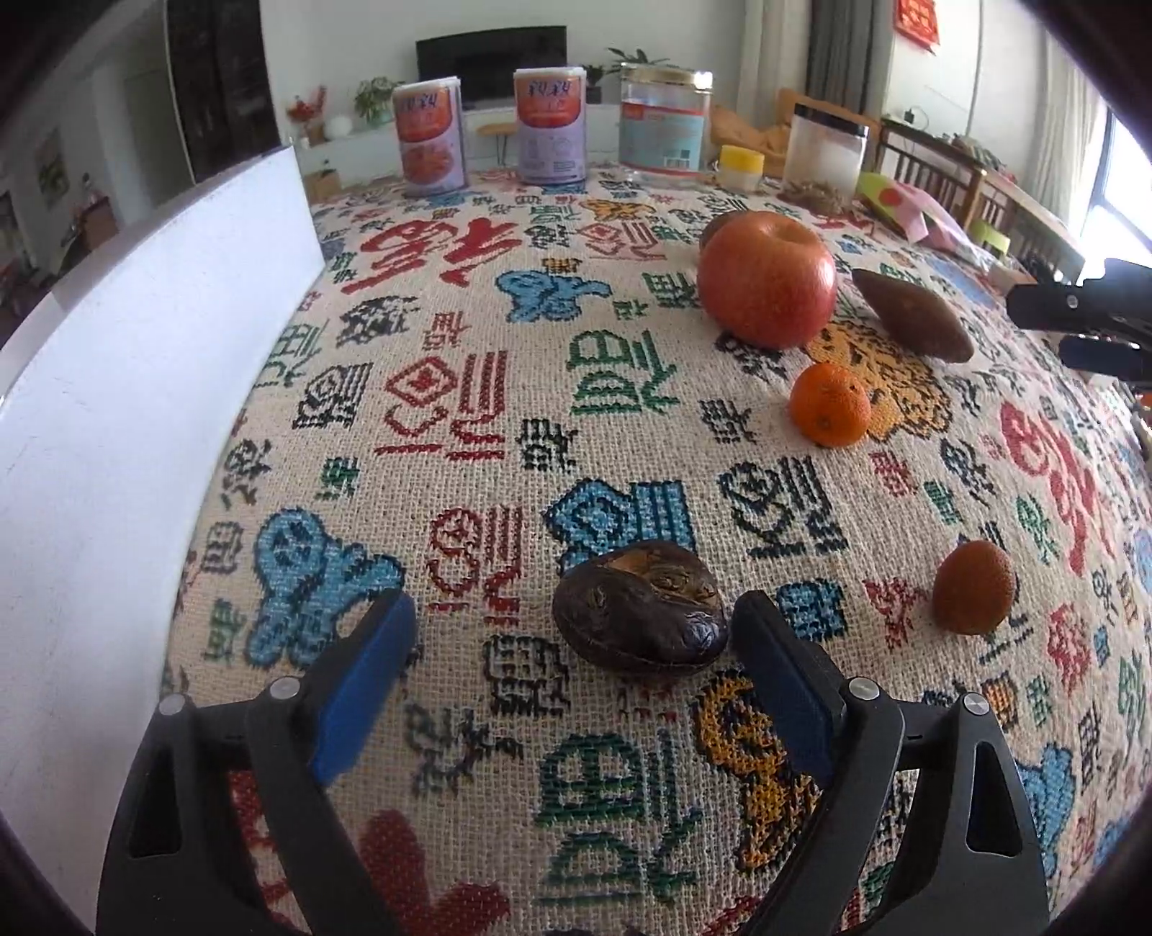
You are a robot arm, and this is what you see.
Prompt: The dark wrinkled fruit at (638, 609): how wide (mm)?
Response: 37mm.

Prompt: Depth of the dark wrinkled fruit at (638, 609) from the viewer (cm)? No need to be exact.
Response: 9cm.

